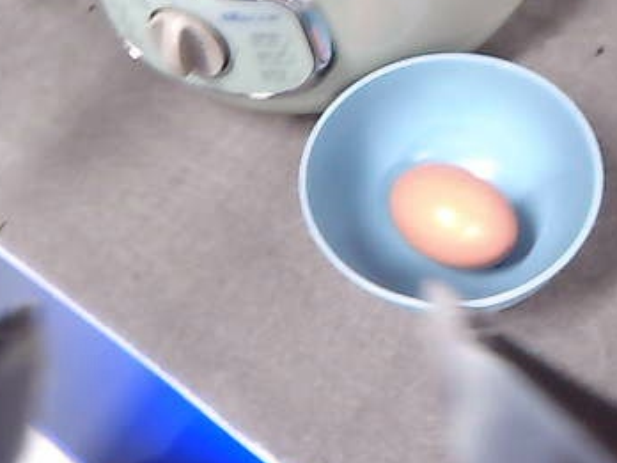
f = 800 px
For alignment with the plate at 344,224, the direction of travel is right.
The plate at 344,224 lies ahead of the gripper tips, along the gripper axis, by 21.2 centimetres.
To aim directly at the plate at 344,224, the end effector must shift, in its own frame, down.
